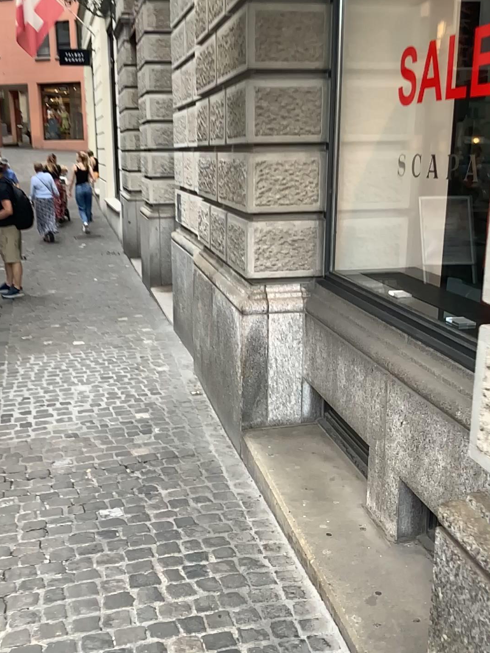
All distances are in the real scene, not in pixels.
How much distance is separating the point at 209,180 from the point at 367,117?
1.01 metres

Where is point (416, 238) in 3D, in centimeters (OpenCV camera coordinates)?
(88, -45, 383)

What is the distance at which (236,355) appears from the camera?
12.4 feet

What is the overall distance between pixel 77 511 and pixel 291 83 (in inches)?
84.1

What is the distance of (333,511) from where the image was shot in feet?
9.33

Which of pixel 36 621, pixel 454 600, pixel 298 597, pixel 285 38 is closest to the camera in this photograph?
pixel 454 600

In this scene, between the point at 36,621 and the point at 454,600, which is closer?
the point at 454,600

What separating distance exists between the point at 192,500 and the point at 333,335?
964 mm

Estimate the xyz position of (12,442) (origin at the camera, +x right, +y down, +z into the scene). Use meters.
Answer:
(-1.27, 0.63, 3.95)

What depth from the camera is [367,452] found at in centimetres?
296

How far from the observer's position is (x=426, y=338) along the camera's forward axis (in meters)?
2.64

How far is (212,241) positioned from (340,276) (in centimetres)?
94

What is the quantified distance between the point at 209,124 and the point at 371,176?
96 cm

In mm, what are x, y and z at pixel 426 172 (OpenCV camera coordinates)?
(909, -770, 3741)

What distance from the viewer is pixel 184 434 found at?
404 cm

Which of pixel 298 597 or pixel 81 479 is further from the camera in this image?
pixel 81 479

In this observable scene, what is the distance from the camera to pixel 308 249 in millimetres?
3595

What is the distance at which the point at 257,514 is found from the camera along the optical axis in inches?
120

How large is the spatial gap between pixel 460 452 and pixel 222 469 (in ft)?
5.12

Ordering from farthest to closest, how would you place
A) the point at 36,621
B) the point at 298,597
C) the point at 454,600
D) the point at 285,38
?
the point at 285,38, the point at 298,597, the point at 36,621, the point at 454,600

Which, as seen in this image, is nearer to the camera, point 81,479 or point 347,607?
point 347,607

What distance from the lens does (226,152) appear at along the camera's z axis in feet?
12.5

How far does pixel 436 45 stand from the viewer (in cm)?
255
